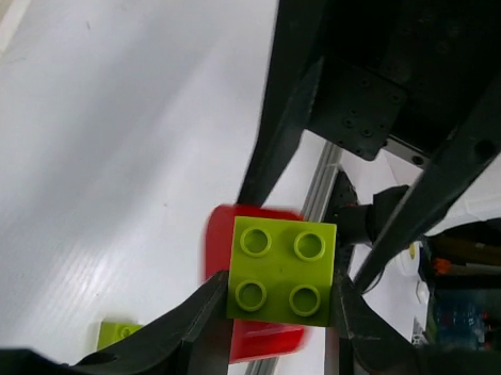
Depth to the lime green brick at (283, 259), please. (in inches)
roughly 5.0 inches
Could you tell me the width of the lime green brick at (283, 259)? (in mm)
roughly 31 millimeters
